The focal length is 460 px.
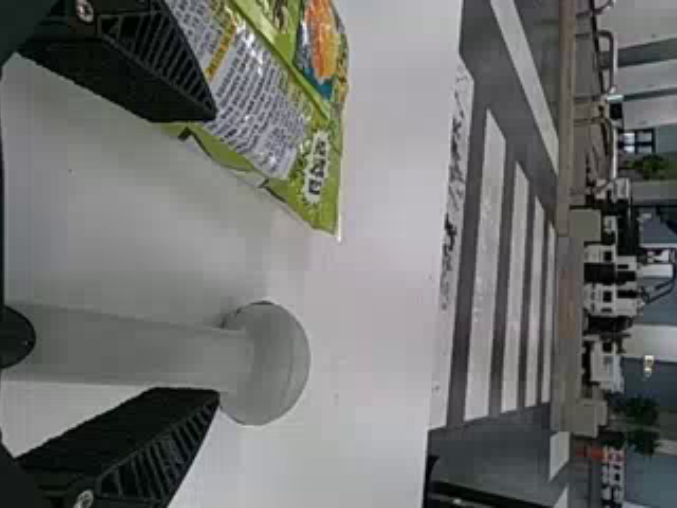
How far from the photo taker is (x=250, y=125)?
0.253m

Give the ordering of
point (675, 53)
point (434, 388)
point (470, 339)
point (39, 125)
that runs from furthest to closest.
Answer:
point (675, 53), point (470, 339), point (434, 388), point (39, 125)

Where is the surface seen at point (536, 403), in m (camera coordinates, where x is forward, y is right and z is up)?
(4.946, 2.217, -1.680)

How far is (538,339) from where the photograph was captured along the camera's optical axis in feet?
16.470

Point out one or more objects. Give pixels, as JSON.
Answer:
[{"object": "handle", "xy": [132, 348]}]

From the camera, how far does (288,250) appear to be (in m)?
0.360

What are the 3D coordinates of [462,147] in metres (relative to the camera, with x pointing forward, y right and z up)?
(2.891, 0.797, 0.689)

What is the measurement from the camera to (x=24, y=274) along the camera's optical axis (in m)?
0.217

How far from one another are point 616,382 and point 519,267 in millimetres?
5684

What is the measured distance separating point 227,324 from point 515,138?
13.982ft

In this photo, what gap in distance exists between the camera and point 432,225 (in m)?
0.591

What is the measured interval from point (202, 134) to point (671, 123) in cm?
1539.4

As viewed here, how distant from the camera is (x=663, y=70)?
37.458 ft

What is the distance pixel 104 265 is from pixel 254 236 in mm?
106

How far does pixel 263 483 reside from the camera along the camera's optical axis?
1.114 feet

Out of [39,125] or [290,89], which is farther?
[290,89]

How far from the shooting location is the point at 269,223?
1.121 ft

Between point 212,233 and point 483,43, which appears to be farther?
point 483,43
